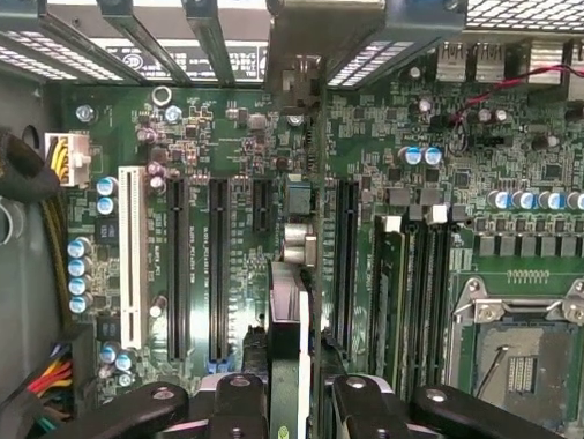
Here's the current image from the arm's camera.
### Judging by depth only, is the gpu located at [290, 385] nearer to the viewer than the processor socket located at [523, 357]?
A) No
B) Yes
B

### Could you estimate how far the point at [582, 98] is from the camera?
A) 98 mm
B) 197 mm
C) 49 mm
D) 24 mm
B

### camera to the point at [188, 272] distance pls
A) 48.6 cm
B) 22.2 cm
B

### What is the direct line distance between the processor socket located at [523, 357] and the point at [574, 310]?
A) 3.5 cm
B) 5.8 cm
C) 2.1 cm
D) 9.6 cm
A

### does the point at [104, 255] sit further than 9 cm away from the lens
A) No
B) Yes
B

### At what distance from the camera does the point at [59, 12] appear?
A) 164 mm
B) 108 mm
B

